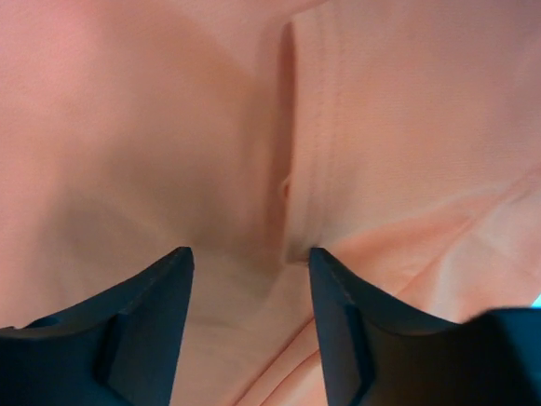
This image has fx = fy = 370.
Input: 5.3 cm — is the surface at (62, 96) closer than that to the camera?
1: Yes
2: No
Output: 2
Input: How far away does the surface at (152, 55) sit from the point where this was shot?
1: 12.2 cm
2: 23.5 cm
3: 3.3 cm
4: 6.4 cm
Output: 1
Input: Depth reading at the surface at (127, 305)?
1: 39.4 cm
2: 18.3 cm
3: 8.5 cm
Output: 3
Input: Is it the surface at (119, 175) or the surface at (235, 328) that's closer to the camera?
1: the surface at (119, 175)
2: the surface at (235, 328)
Output: 1
Input: how far apart the surface at (235, 328) and the surface at (119, 175)
1: 2.0 cm
2: 1.0 cm
3: 4.1 cm
4: 8.2 cm
Output: 4
Input: More than 10 cm between the camera and the surface at (477, 229)?
1: Yes
2: No
Output: 1
Input: Is the camera more than 10 cm away from the surface at (532, 140)?
1: No
2: Yes
Output: 2
Input: Measure the surface at (477, 229) to the surface at (152, 55), straight line.
1: 26.4 cm
2: 14.7 cm
Output: 2
